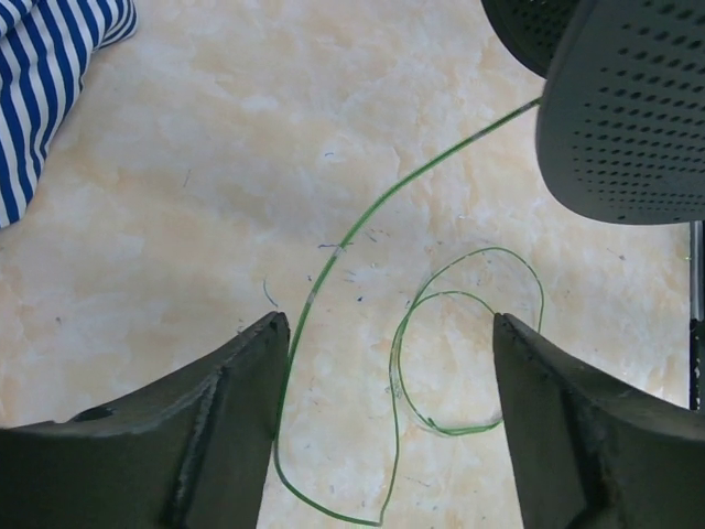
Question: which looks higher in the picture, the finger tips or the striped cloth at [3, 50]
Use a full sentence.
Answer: The striped cloth at [3, 50] is higher in the picture.

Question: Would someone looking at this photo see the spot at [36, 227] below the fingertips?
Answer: No.

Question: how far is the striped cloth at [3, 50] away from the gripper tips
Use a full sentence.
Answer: Measured at the fingertips, my distance to the striped cloth at [3, 50] is 9.6 in.

